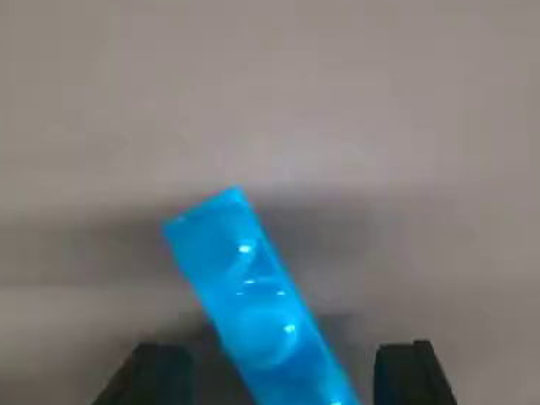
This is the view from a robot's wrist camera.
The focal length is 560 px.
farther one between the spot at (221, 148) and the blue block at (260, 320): The spot at (221, 148).
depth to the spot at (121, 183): 25 cm.
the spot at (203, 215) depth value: 19 cm.
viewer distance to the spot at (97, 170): 25 cm.
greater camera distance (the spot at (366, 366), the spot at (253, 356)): The spot at (366, 366).
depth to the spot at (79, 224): 25 cm.
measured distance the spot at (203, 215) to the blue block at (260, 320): 4 cm.
